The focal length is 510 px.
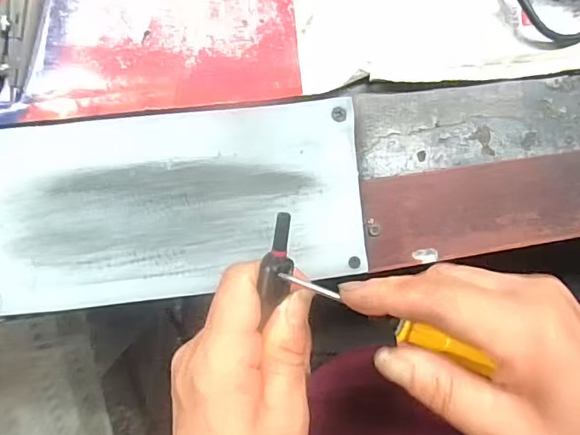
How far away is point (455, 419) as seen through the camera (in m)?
0.202

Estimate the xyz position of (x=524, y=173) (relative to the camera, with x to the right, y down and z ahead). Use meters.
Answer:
(0.134, -0.025, 0.274)

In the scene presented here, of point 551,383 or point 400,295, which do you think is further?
point 400,295

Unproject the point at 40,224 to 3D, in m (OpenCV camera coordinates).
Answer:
(-0.121, 0.002, 0.277)

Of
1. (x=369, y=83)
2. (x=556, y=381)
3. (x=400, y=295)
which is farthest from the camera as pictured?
(x=369, y=83)

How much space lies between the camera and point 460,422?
20.1 centimetres

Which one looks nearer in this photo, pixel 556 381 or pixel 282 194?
pixel 556 381

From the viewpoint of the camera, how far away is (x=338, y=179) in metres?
0.269

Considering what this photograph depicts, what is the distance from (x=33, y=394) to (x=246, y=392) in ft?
1.516

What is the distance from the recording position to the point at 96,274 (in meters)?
0.279

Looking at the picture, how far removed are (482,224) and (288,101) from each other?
12.7cm

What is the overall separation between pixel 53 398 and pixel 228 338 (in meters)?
0.474

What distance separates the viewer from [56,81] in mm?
275

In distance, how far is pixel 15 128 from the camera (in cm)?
27.3

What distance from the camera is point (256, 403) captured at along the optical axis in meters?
0.228

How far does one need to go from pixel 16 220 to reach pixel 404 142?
0.201 meters

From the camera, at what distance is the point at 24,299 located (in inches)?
11.11

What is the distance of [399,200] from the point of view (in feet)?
0.909

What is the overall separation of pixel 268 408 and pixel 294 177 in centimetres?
11.0

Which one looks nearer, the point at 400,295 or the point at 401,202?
the point at 400,295

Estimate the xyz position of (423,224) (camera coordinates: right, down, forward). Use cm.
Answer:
(7.5, 0.3, 27.8)

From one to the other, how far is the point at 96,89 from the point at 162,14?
51 millimetres

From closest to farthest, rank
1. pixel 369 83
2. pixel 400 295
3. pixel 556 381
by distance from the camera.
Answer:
pixel 556 381, pixel 400 295, pixel 369 83
